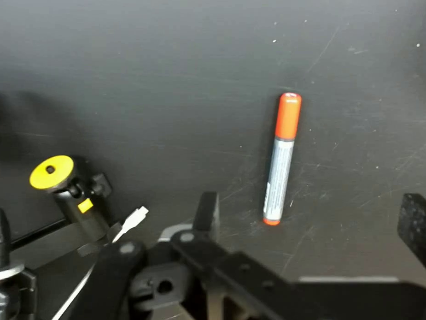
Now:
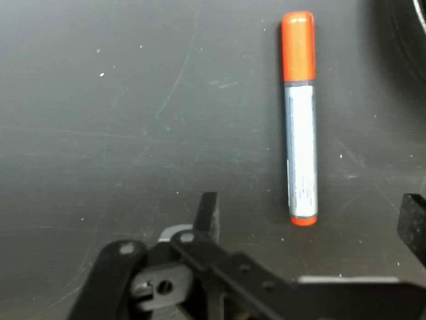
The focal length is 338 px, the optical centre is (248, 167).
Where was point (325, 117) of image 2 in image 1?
[425, 77]
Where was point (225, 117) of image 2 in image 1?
[355, 75]
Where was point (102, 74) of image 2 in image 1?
[274, 40]
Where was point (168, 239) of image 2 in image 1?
on the gripper
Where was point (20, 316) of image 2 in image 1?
[187, 213]
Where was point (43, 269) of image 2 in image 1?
[208, 181]
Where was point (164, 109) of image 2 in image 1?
[312, 68]
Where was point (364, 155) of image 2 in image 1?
out of view
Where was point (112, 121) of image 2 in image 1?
[274, 75]
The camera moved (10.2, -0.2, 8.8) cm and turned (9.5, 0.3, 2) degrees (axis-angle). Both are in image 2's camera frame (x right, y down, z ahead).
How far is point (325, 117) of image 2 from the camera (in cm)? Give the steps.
Match in image 1: (425, 77)
Lens distortion: small
Corrected for the turn = (425, 77) rotated by (-9.5, -0.3, -2) degrees = (415, 129)
Disparity in x = 415 − 325 = 90 px
Pixels from centre = 415 − 248 = 167 px
Depth = (focal length × move right − pixels from centre × move ahead) / disparity = (338 × 10.2 − 167 × 8.8) / 90 = (3447.6 − 1469.6) / 90 = 1978 / 90 = 22.0 cm
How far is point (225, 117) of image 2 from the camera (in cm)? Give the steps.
Match in image 1: (355, 75)
Lens distortion: small
Corrected for the turn = (355, 75) rotated by (-9.5, -0.3, -2) degrees = (348, 130)
Disparity in x = 348 − 225 = 123 px
Pixels from centre = 348 − 248 = 100 px
Depth = (focal length × move right − pixels from centre × move ahead) / disparity = (338 × 10.2 − 100 × 8.8) / 123 = (3447.6 − 880) / 123 = 2567.6 / 123 = 20.9 cm
